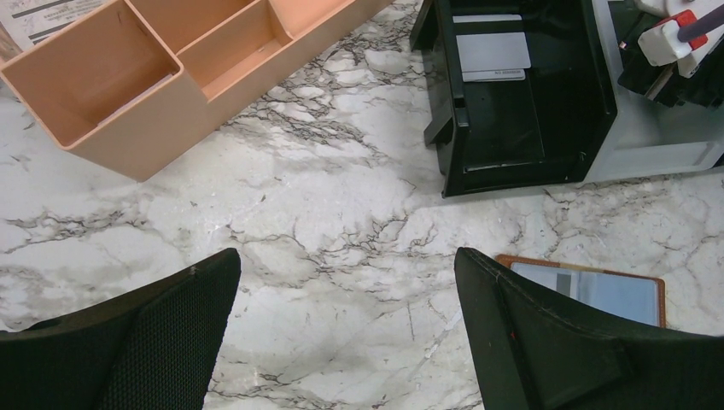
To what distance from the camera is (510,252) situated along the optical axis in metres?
0.319

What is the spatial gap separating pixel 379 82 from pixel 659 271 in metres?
0.304

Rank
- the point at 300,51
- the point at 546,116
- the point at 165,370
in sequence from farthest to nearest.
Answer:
1. the point at 546,116
2. the point at 300,51
3. the point at 165,370

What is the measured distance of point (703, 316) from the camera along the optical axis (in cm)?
32.9

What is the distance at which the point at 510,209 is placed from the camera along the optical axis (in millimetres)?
325

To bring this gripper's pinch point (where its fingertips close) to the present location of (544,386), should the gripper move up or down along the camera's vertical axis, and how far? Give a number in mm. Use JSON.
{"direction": "down", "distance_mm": 19}

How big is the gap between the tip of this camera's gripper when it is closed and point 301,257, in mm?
159

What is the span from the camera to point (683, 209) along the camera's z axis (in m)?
0.342

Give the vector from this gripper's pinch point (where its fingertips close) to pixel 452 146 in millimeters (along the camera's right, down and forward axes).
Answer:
(67, -62, 107)

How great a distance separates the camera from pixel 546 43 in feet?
1.031

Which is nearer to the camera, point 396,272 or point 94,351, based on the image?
point 94,351

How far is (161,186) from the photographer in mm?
297

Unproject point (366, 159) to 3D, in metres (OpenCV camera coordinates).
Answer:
(0.001, -0.043, 0.318)

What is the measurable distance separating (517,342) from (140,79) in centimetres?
31.5

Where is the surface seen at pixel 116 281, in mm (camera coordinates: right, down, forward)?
(-193, 55, 284)

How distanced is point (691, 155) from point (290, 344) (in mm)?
359

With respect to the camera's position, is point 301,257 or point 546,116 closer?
point 301,257

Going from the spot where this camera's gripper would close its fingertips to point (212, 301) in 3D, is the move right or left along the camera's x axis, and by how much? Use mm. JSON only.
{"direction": "left", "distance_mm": 43}

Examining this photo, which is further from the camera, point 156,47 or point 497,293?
point 156,47

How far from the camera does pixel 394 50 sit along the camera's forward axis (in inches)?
13.17

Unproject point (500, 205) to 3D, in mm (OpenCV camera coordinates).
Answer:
(119, -4, 324)

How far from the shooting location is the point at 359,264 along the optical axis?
11.99 inches

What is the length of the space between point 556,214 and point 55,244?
41.3 cm

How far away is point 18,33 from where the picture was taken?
0.271m

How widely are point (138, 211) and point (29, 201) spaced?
0.082 metres

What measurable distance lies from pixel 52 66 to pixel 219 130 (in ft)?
0.363

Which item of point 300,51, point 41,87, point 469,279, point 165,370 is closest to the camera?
point 165,370
